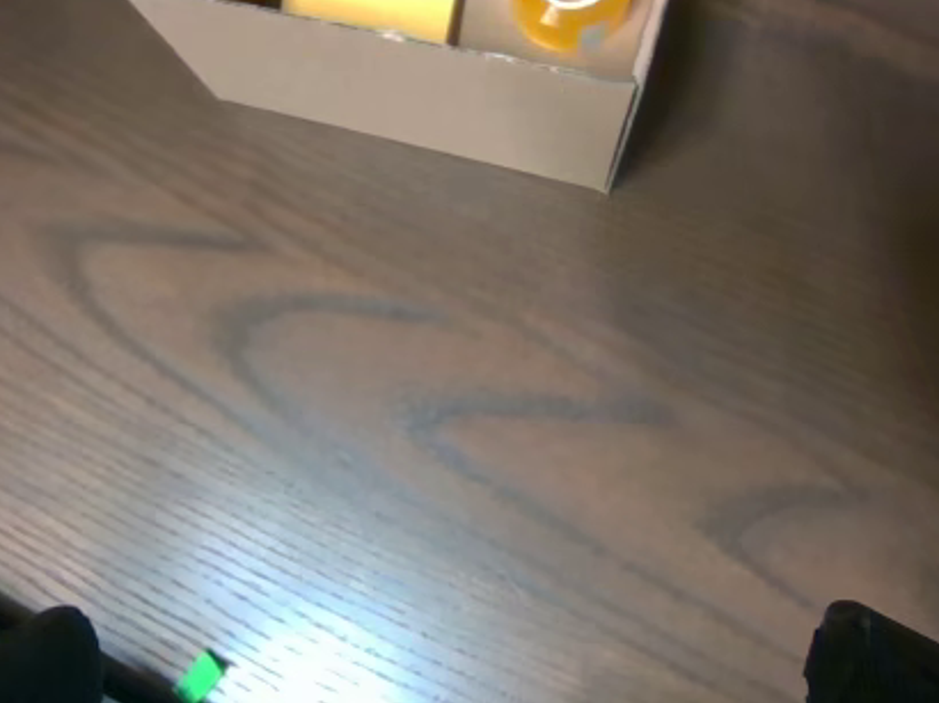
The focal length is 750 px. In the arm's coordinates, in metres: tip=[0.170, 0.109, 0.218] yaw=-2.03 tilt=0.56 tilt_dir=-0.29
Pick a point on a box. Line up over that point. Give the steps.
Box: at (507, 111)
Going straight down, the gripper lands at: (501, 538)
Offset right in the picture ≈ 0.006 m
Offset up in the picture ≈ 0.162 m
Picture right, in the arm's axes = (cos(yaw), sin(yaw)) = (cos(-2.03), sin(-2.03)) = (-0.443, -0.896)
Picture up, in the arm's axes = (-sin(yaw), cos(yaw)) = (0.896, -0.443)
Move = offset right · picture right + offset up · picture up = 0.006 · (-0.443, -0.896) + 0.162 · (0.896, -0.443) = (0.142, -0.077) m
New position = tip + move = (0.170, 0.109) + (0.142, -0.077) = (0.312, 0.032) m
Length of the move = √(0.142² + (-0.077)²) = 0.162 m
Lined up before the move (within 0.02 m)? 0.162 ≥ 0.02, so no
